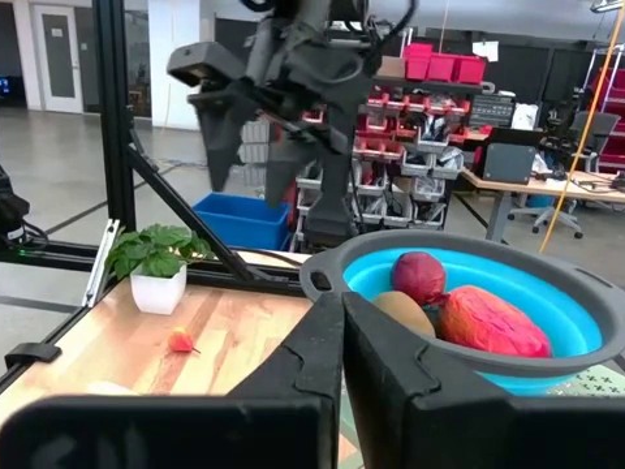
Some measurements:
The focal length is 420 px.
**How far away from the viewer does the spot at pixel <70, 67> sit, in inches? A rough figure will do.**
203 in

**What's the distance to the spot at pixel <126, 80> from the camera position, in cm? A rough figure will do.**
64 cm

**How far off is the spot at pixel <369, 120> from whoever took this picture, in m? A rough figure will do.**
2.25 m

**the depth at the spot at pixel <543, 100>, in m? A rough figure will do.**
3.79 m

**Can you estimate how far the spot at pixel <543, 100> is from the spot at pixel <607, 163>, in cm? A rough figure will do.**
77 cm

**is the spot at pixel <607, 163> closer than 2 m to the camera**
No

